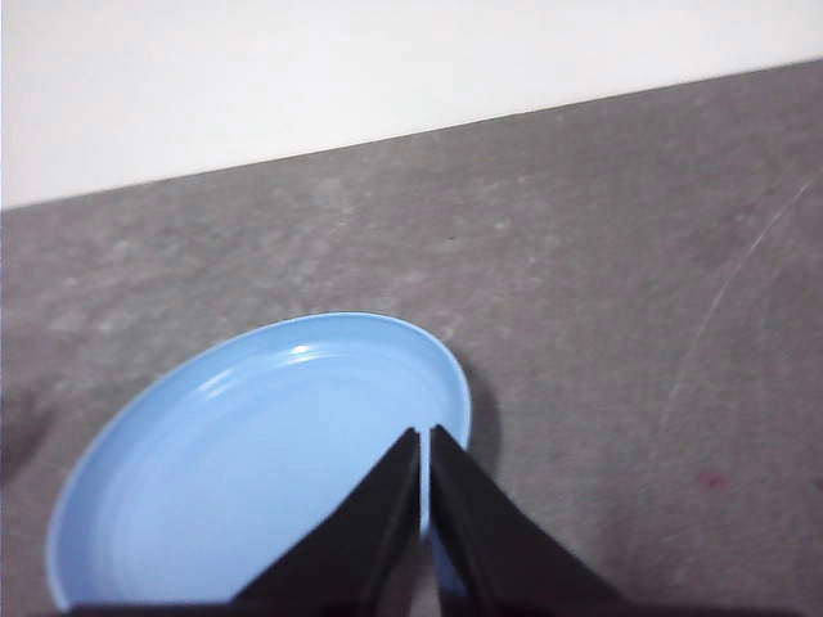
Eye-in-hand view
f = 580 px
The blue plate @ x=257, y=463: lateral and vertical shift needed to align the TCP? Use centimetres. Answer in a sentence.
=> You point straight at the blue plate @ x=257, y=463 after moving 8.4 cm left and 10.9 cm down.
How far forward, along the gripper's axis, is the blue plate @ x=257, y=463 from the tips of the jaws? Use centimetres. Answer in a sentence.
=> The forward offset of the blue plate @ x=257, y=463 from the gripper's fingertips along the gripper's axis is 14.2 cm.
